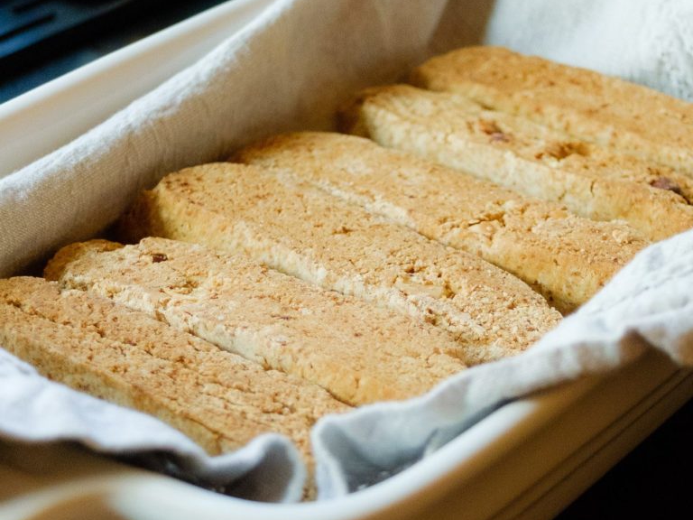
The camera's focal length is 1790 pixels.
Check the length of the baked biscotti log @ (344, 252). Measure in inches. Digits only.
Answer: 5.3
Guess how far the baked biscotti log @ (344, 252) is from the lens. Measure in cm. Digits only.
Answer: 56.9
